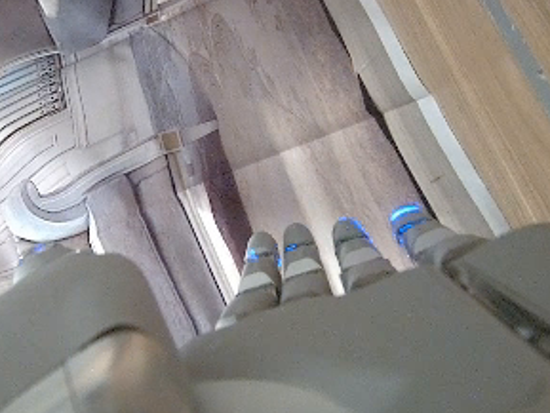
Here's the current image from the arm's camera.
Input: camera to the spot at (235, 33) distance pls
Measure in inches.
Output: 20.9 inches.
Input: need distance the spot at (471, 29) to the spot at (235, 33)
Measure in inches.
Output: 10.7 inches.
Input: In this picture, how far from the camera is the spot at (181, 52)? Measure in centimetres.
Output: 52.6 centimetres.
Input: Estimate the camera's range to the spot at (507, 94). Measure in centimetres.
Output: 35.3 centimetres.
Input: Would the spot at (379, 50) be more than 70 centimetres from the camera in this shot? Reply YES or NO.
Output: NO.
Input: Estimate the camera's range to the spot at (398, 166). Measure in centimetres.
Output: 46.6 centimetres.
